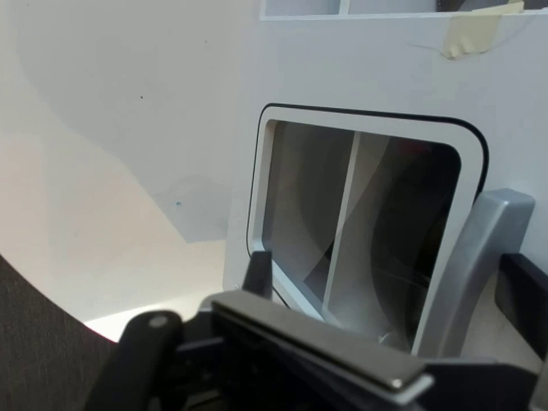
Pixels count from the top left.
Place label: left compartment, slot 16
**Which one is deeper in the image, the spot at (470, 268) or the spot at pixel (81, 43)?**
spot at pixel (81, 43)

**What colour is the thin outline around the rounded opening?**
Black

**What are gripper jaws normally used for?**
They are used for grasping and holding objects.

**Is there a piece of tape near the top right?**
Yes, a beige piece.

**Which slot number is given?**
The label gives slot 16.

